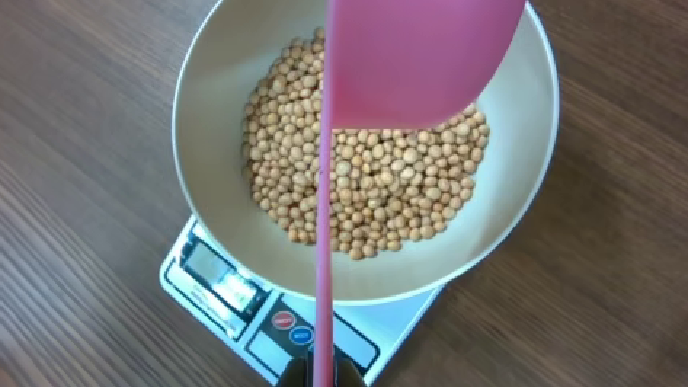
the white bowl at pixel (211, 108) camera distance: 241 mm
point (192, 280) distance from viewpoint: 297 mm
deeper of point (216, 258) and point (53, 259): point (53, 259)
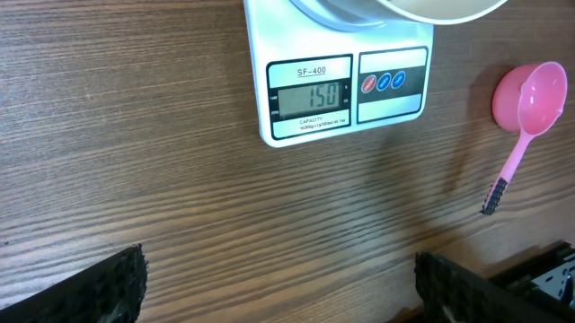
the scale at pixel (346, 90) camera distance: 222 mm
point (528, 177) distance from viewpoint: 370 mm
deeper of point (520, 201) and point (235, 135): point (520, 201)
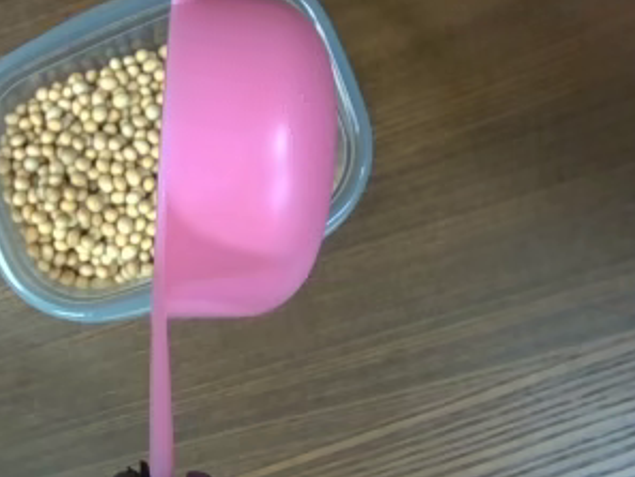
point (101, 242) camera distance: 279 mm
the beans at pixel (82, 167) distance from viewpoint: 275 mm
deeper of point (586, 360) and point (45, 266): point (586, 360)
